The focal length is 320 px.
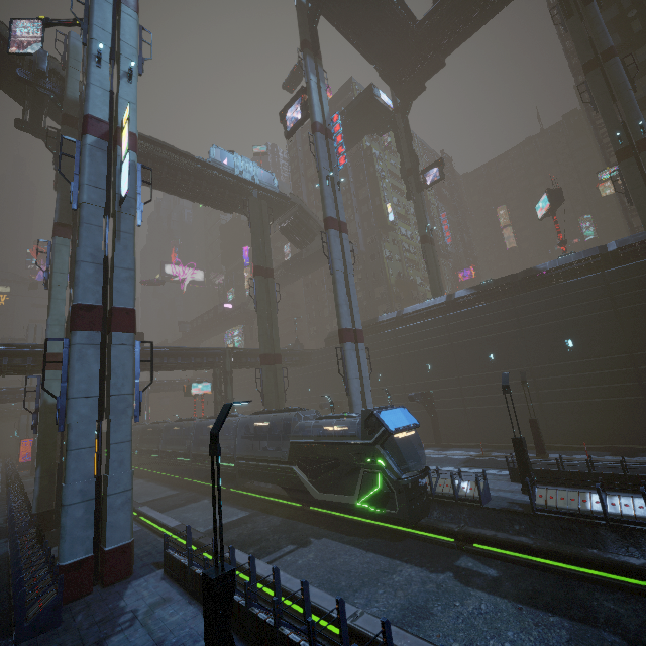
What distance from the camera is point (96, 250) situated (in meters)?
13.5

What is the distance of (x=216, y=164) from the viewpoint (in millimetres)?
34156

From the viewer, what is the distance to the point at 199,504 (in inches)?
953

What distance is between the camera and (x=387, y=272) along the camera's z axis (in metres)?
51.1

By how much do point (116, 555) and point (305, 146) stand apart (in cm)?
7281

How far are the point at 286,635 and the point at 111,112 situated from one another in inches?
847

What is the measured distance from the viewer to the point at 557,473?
15.8 m

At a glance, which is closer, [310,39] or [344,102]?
[310,39]

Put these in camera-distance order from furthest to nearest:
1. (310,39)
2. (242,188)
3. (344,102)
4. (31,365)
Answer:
(344,102) > (242,188) > (310,39) > (31,365)

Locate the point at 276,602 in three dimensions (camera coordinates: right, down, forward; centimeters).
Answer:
(-105, 622, 720)

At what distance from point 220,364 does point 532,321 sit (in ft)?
99.2

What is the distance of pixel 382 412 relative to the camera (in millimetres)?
15516

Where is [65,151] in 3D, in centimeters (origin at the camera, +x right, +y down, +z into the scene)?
(-1864, -1236, 2334)

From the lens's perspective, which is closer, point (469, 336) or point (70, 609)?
point (70, 609)

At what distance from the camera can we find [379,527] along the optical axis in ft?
51.9

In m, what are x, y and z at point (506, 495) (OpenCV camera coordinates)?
(8.72, 8.20, 15.38)

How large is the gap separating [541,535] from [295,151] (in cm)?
7256

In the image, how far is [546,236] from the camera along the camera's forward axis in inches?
2970

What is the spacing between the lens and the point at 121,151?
49.2ft

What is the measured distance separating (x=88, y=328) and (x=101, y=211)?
5.30 metres

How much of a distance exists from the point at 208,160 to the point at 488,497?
3671 centimetres

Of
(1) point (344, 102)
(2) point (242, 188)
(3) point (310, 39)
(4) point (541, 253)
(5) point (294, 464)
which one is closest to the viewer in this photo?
(5) point (294, 464)
